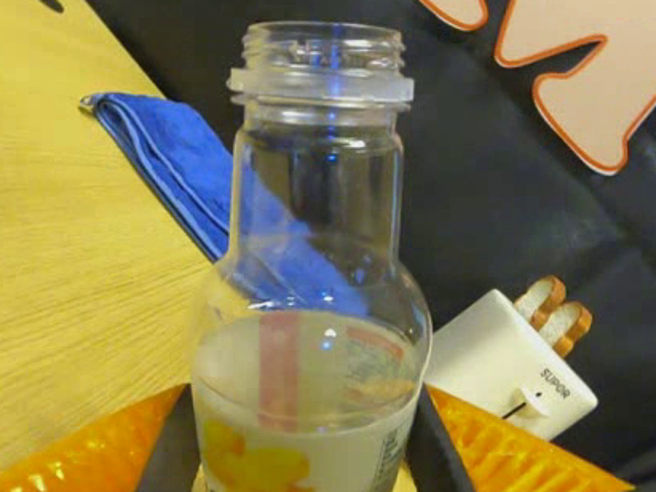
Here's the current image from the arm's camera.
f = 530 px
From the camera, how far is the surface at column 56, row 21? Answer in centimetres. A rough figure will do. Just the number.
49

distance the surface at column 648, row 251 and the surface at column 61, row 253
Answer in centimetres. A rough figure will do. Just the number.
57

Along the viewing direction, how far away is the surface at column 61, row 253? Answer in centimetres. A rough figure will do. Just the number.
26

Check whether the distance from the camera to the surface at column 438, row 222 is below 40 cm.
no

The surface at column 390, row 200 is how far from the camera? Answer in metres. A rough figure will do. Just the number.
0.09

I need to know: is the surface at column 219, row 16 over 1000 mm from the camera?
no

